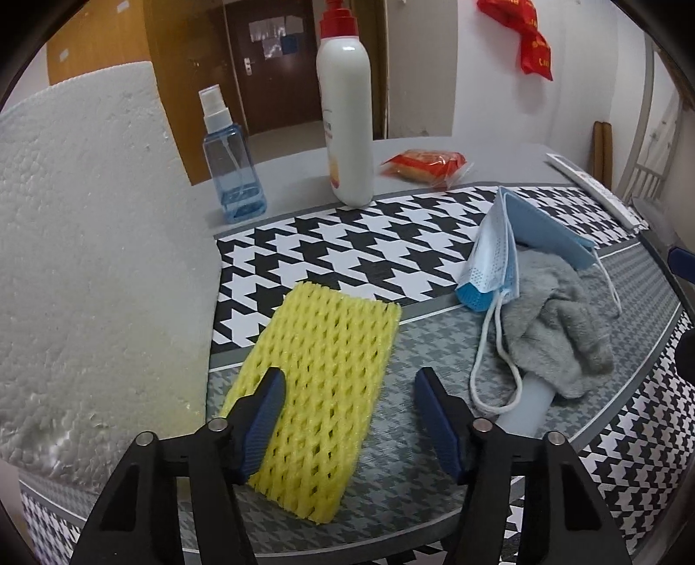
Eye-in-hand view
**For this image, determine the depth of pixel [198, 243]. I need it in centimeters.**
Maybe 14.6 cm.

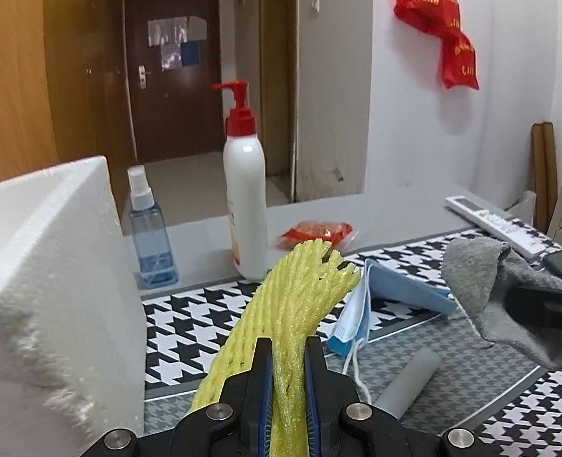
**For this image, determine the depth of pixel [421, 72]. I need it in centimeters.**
Maybe 128.7 cm.

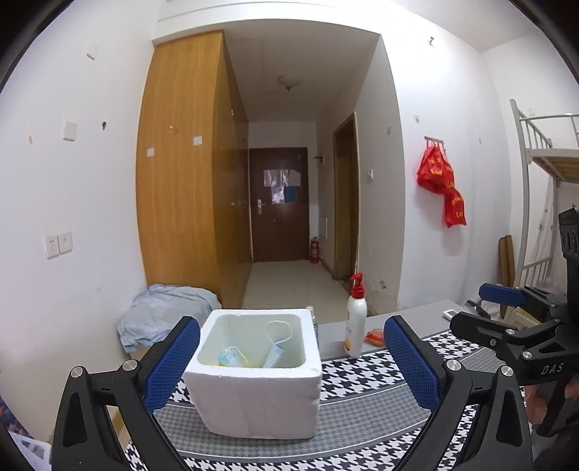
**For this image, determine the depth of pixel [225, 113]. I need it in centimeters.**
Maybe 156.2 cm.

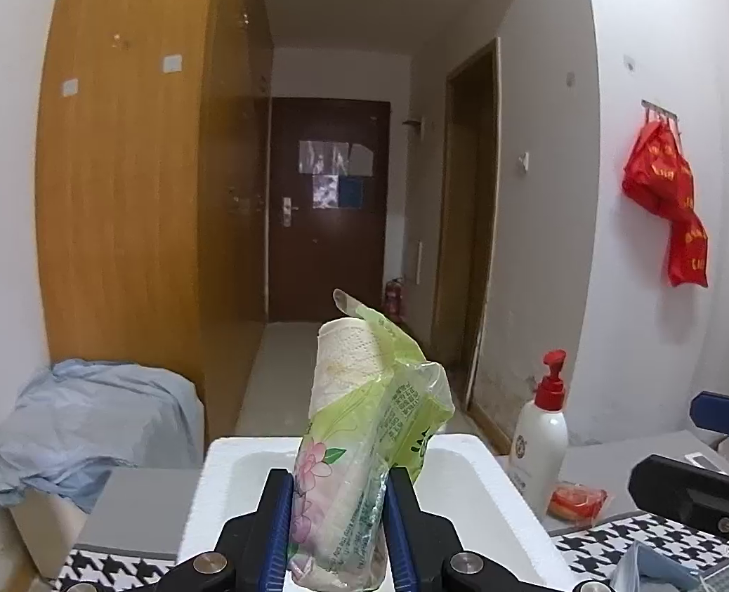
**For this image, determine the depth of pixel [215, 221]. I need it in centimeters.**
Maybe 150.4 cm.

